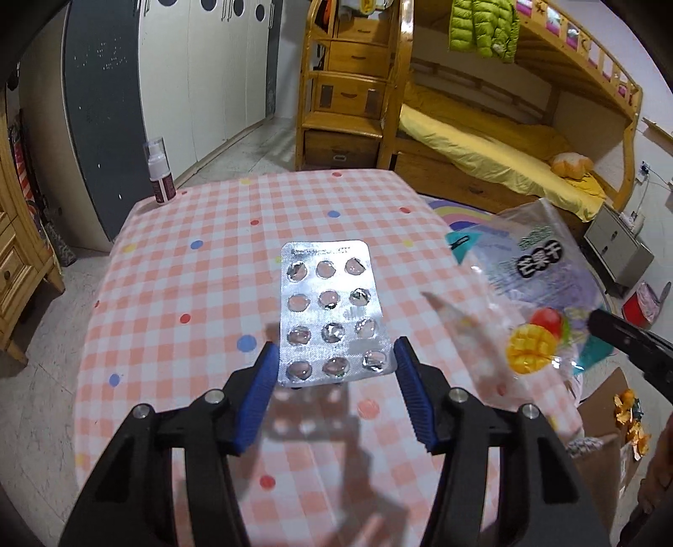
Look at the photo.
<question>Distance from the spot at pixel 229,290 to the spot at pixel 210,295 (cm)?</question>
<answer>1.7</answer>
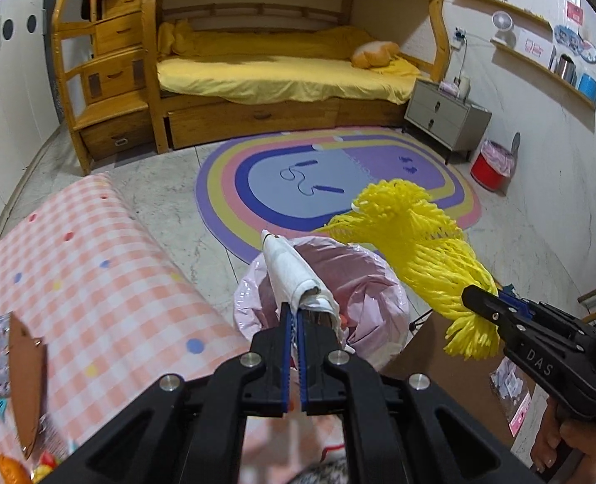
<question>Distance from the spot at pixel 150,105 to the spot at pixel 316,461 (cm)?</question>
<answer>129.7</answer>
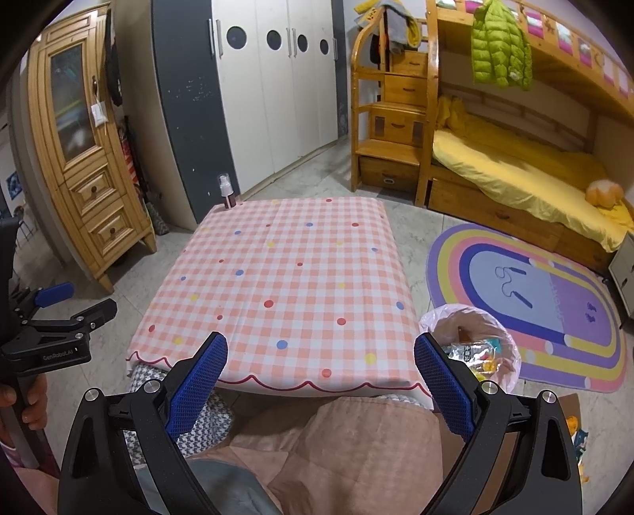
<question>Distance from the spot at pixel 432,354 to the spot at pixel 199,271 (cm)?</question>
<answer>45.0</answer>
